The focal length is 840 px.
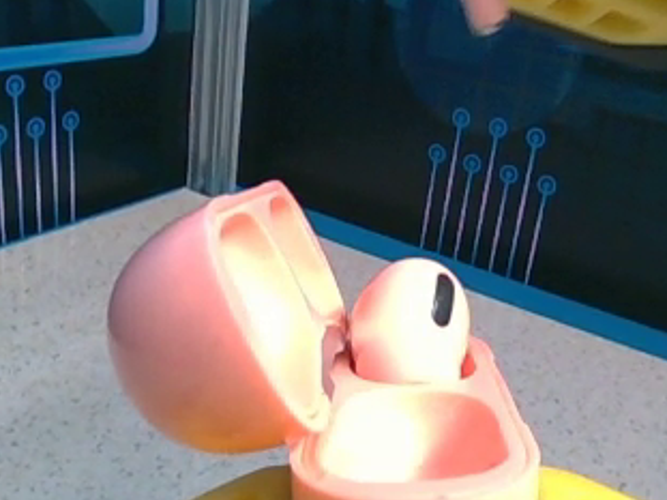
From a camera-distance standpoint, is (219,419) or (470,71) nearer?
(219,419)

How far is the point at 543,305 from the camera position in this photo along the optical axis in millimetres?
720

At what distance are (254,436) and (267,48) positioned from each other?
2.644ft

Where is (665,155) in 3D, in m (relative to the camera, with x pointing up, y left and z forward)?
(0.076, -0.270, 0.655)

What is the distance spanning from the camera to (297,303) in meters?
0.085

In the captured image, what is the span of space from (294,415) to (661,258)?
26.45 inches

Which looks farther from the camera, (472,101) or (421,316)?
(472,101)

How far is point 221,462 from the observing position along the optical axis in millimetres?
483

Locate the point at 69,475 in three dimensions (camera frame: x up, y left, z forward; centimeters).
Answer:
(-12.0, 14.0, 46.3)

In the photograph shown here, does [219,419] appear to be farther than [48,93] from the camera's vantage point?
No

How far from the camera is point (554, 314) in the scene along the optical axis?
0.711 meters

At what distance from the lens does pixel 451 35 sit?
0.732 meters

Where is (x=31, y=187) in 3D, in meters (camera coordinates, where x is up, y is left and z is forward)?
(0.055, 0.262, 0.749)

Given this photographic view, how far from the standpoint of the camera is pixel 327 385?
80 millimetres

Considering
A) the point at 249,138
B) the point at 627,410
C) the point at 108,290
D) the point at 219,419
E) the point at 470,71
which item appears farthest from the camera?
the point at 249,138

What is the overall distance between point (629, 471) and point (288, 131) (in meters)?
0.497

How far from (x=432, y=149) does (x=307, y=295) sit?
700 mm

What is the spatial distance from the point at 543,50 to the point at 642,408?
306 millimetres

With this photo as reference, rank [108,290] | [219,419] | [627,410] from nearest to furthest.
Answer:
1. [219,419]
2. [627,410]
3. [108,290]

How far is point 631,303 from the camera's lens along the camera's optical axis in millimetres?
708

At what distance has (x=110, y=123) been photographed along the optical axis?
79.9 centimetres

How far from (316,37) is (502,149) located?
0.715ft

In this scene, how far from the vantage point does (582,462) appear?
50.9 cm
